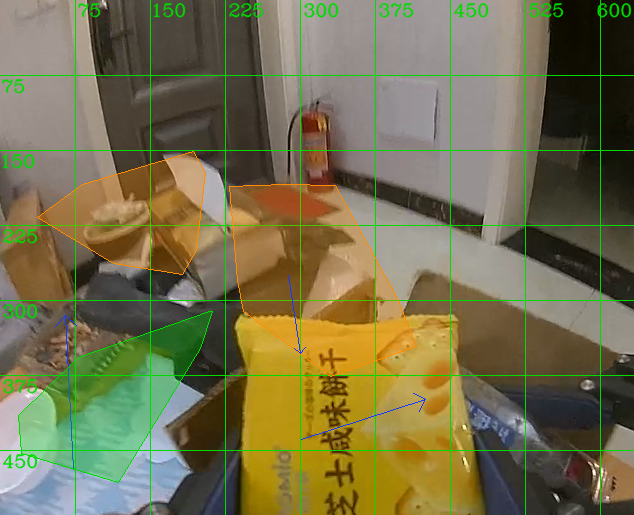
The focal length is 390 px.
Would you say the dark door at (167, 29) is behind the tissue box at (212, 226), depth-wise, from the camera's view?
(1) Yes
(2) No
(1)
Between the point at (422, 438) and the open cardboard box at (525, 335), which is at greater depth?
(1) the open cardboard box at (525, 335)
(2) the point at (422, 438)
(1)
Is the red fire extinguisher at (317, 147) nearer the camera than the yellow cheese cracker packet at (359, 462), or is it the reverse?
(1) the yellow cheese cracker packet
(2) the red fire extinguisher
(1)
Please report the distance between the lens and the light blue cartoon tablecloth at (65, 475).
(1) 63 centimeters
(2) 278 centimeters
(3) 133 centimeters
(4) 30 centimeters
(4)
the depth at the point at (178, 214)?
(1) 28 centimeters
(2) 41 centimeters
(2)
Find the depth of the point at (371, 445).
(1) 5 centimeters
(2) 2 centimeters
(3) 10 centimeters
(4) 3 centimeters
(3)
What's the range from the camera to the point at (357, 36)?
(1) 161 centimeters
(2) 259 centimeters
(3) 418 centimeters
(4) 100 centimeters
(1)
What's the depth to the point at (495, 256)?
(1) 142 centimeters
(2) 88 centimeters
(1)
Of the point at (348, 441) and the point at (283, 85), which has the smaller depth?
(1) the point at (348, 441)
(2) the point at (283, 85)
(1)
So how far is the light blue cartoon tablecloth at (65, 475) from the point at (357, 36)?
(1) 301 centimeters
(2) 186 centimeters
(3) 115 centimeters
(2)
